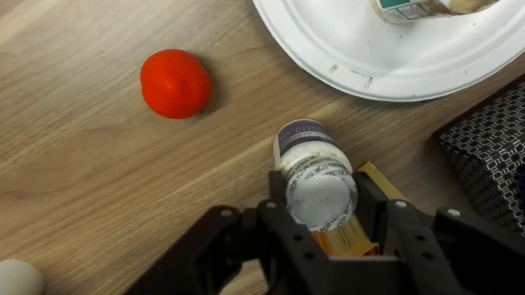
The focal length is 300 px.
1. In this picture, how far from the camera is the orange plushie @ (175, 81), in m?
About 0.172 m from the camera.
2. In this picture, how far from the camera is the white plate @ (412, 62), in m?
About 0.209 m from the camera.
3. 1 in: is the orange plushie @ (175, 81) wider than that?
yes
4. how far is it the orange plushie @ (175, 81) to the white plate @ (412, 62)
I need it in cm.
Close to 15.9 cm.
